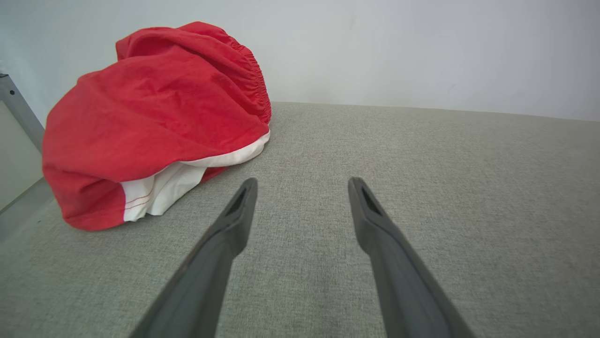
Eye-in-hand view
The range from the camera to the spot at (x=56, y=220) is 20.0cm.
In this image, the depth of the spot at (x=350, y=166) is roughly 23.5cm.
When the spot at (x=199, y=268) and the spot at (x=89, y=111) are compared by distance to the camera, the closer is the spot at (x=199, y=268).
The spot at (x=486, y=163) has a depth from the camera of 23.9cm.
In camera coordinates, the spot at (x=510, y=220) has a depth of 17.9cm.
The distance between the lens and the spot at (x=109, y=168) is 15.5cm.
